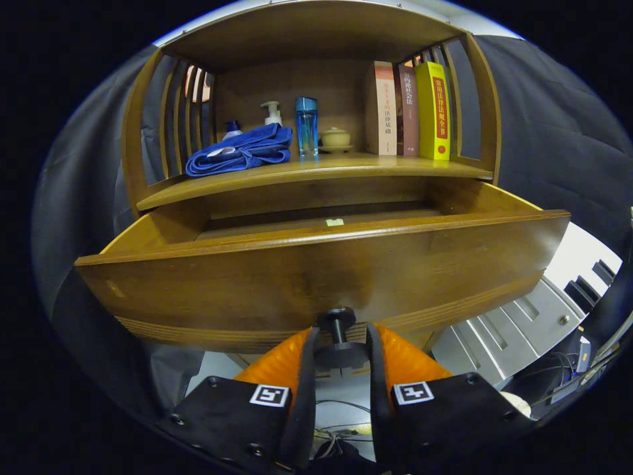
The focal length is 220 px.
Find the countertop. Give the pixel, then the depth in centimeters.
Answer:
[314,173], 23.6 centimeters

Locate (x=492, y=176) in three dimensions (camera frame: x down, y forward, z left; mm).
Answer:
(-116, 241, -270)

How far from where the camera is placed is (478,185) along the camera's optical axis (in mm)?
259

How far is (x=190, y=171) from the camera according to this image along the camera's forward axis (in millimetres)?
333

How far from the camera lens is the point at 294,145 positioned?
0.534 metres

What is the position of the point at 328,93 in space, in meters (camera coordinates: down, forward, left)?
(-0.461, 0.471, -0.017)

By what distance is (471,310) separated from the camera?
158mm

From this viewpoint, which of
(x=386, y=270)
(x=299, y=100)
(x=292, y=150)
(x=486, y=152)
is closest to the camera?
(x=386, y=270)

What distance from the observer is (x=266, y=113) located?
0.490 metres

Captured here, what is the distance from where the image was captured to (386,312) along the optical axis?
0.511 ft

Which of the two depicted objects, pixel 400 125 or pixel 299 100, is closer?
pixel 400 125

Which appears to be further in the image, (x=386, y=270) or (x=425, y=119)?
(x=425, y=119)

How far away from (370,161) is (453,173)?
0.121 meters

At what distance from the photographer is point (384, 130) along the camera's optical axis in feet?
1.250

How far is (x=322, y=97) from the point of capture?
18.79 inches

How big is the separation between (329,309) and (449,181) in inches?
13.83

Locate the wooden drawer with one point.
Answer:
(320, 277)

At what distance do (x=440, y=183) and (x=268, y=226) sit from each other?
1.128 ft

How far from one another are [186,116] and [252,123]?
0.690ft
